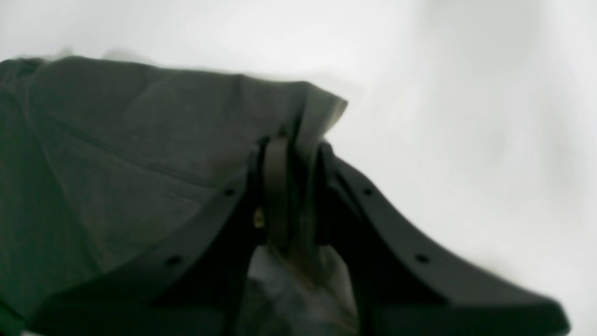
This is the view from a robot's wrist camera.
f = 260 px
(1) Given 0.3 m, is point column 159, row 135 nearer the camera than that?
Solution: yes
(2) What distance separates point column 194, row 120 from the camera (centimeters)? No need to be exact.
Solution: about 14 cm
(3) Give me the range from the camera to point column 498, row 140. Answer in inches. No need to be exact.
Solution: about 6 in
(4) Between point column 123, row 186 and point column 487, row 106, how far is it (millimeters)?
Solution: about 211 mm
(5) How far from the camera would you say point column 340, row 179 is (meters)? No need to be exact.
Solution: about 0.09 m
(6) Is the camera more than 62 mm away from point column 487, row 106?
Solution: yes
